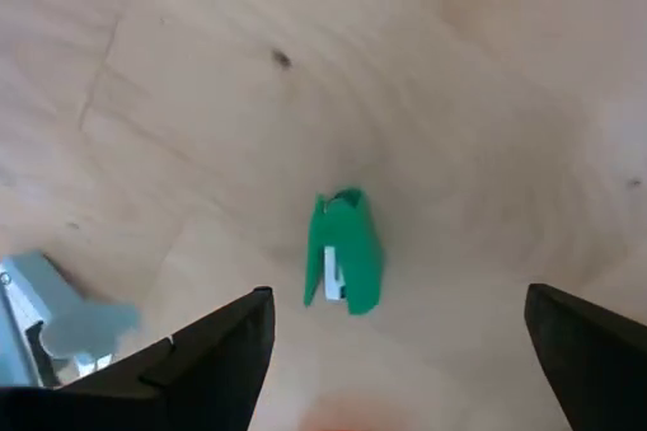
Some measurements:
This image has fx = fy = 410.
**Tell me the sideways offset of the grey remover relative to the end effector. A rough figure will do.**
13 cm to the left

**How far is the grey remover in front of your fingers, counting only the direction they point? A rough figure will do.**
3 cm

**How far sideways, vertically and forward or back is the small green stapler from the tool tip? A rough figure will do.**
2 cm to the left, 1 cm up, 2 cm forward

